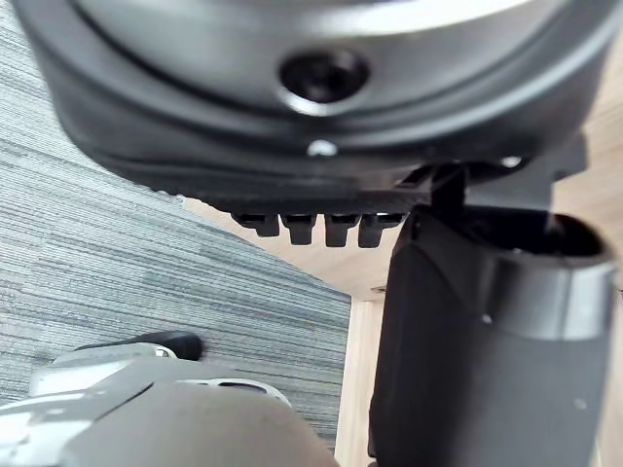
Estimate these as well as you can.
- What is the depth value of the surface at (135, 413)?
A: 258 millimetres
B: 118 millimetres
- B
- Is the surface at (257, 64) farther from the camera than the surface at (77, 168)?
A: Yes
B: No
- B
- In this picture, how far from the camera is the surface at (482, 77)?
A: 39 millimetres
B: 24 millimetres
- A
